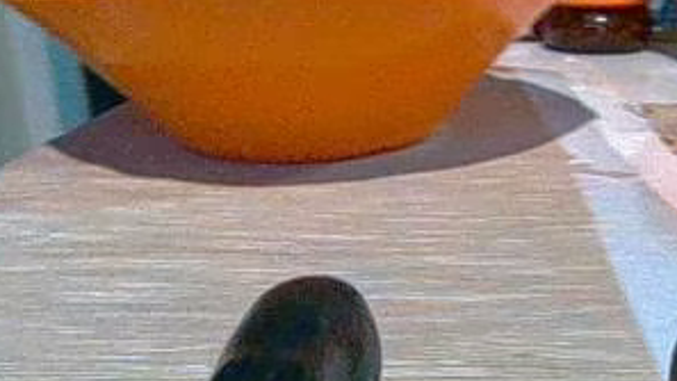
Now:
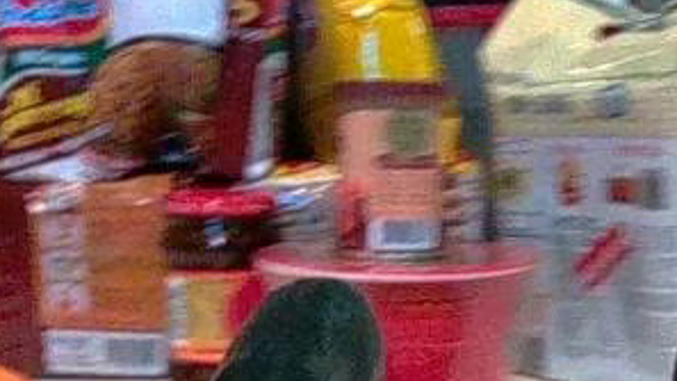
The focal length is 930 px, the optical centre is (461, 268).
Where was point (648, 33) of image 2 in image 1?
out of view
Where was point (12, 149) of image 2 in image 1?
out of view
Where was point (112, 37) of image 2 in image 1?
out of view
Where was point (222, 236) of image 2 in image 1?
out of view
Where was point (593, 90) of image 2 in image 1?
out of view
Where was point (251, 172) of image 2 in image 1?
out of view
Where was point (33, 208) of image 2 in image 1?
out of view
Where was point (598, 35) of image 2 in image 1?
out of view
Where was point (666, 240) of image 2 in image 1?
out of view
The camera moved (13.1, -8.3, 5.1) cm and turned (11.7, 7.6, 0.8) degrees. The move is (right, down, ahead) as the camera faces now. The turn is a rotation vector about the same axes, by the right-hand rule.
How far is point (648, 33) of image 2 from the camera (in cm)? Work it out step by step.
Match in image 1: out of view, so can't triangulate
Depth ≈ 48.2 cm
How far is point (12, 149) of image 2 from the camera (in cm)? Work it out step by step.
Match in image 1: out of view, so can't triangulate
Depth ≈ 49.1 cm
